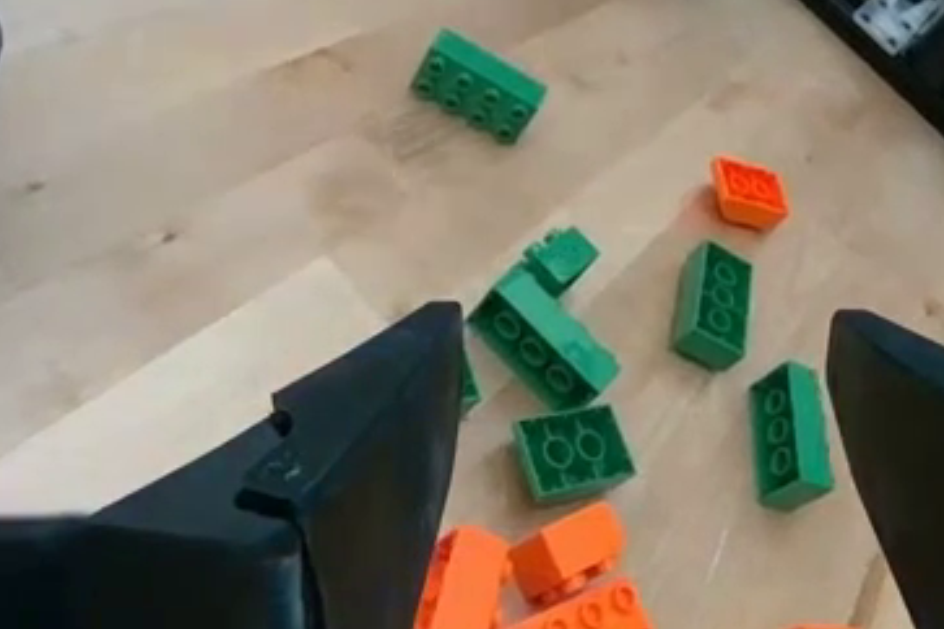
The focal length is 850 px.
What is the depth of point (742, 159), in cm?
56.4
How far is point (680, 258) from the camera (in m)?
0.475
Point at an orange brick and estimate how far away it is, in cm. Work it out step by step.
Location: (573, 552)
Opposite edges: (516, 581), (623, 528)
Size in the image = √((623 − 516)² + (581 − 528)²) = 119 px
Real size ≈ 4.4 cm
Depth = focal length × real size / size in the image = 850 × 4.4 / 119 = 31.4 cm
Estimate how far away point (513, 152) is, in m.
0.459
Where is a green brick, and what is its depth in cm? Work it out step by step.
Location: (786, 411)
Opposite edges: (782, 365), (797, 505)
Size in the image = √((797 − 782)² + (505 − 365)²) = 141 px
Real size ≈ 6.7 cm
Depth = focal length × real size / size in the image = 850 × 6.7 / 141 = 40.4 cm
